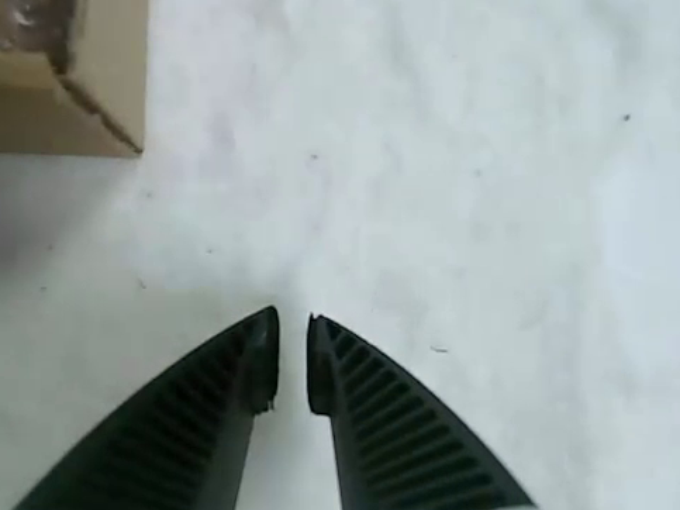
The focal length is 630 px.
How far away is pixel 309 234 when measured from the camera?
0.576 ft

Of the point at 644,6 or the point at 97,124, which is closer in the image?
the point at 97,124

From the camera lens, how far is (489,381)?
0.585ft

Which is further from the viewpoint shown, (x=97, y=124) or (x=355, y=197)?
(x=355, y=197)

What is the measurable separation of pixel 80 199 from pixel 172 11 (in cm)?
5.7

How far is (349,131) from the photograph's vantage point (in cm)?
17.9

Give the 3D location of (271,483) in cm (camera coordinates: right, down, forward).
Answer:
(-1.8, 6.1, 16.9)

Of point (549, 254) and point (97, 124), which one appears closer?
point (97, 124)

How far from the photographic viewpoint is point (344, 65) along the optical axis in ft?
0.592

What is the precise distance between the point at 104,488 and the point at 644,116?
0.577 ft

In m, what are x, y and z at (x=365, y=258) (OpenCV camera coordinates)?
(0.007, 0.001, 0.177)

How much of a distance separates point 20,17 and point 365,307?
11.6cm

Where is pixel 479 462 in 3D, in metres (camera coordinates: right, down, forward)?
(0.021, 0.031, 0.095)

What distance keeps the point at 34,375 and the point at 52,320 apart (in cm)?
1.5

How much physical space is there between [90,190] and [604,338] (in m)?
0.149

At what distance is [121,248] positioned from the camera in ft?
0.555

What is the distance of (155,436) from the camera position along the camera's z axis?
9.9 centimetres

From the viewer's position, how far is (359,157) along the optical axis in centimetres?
17.9

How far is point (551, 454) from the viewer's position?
0.587 feet

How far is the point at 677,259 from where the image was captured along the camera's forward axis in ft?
0.620

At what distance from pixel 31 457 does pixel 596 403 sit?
0.504 ft
